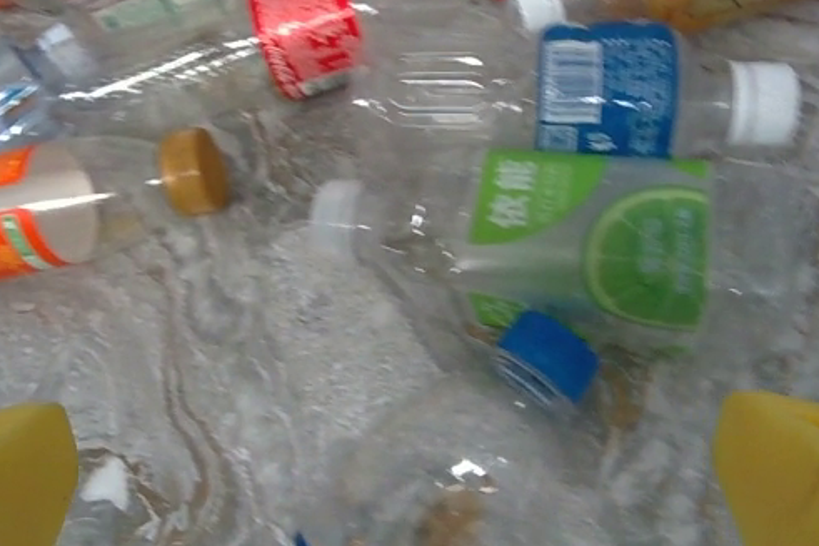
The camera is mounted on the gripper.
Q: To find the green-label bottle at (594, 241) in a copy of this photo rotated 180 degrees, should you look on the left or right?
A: left
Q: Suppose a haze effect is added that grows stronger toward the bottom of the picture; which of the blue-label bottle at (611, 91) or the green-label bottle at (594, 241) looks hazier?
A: the green-label bottle
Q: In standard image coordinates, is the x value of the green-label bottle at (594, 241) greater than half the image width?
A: yes
